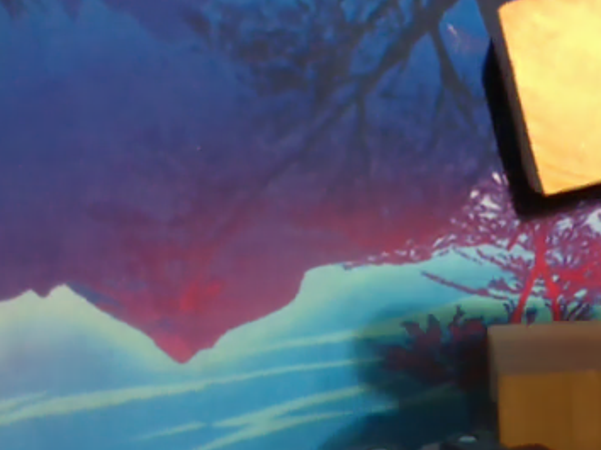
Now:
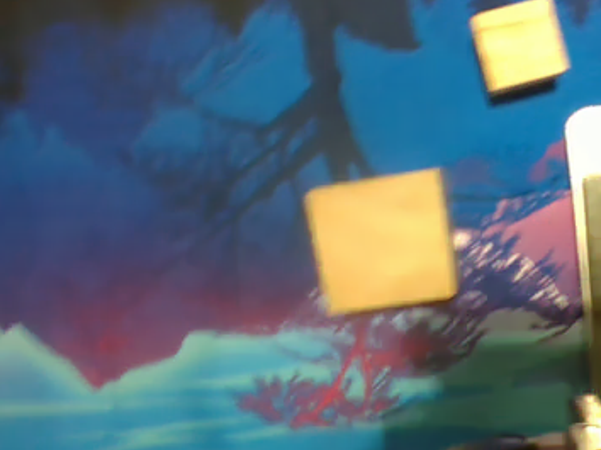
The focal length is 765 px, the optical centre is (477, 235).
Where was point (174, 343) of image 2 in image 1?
[287, 288]
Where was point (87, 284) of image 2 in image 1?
[156, 213]
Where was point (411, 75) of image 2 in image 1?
out of view
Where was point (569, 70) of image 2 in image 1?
out of view
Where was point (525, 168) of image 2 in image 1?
out of view
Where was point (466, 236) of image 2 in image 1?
out of view
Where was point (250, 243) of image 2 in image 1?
[381, 132]
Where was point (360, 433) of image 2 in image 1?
hidden
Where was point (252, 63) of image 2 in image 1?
out of view
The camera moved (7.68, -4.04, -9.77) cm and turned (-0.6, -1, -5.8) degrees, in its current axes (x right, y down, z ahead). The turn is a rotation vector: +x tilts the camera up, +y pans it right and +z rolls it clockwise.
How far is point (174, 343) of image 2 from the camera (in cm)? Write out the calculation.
Match in image 1: (287, 288)
Lens distortion: small
Without the rotation = (287, 288) rotated by (0.6, 1, 5.8) degrees = (297, 261)
Shift in x = 297 - 174 = 123 px
Pixels from centre = 297 - 477 = -180 px
Depth = (focal length · move right - pixels from centre · move ahead) / shift = (765 · 7.68 - (-180) · (-9.77)) / 123 = (5875.2 - 1758.6) / 123 = 4116.6 / 123 = 33.5 cm
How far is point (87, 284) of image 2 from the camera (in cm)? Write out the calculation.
Match in image 1: (156, 213)
Lens distortion: small
Without the rotation = (156, 213) rotated by (0.6, 1, 5.8) degrees = (176, 174)
Shift in y = 174 - 284 = -110 px
Pixels from centre = 174 - 235 = -61 px
Depth = (focal length · move down - pixels from centre · move ahead) / shift = (765 · (-4.04) - (-61) · (-9.77)) / (-110) = (-3090.6 - 595.97) / (-110) = -3686.57 / (-110) = 33.5 cm
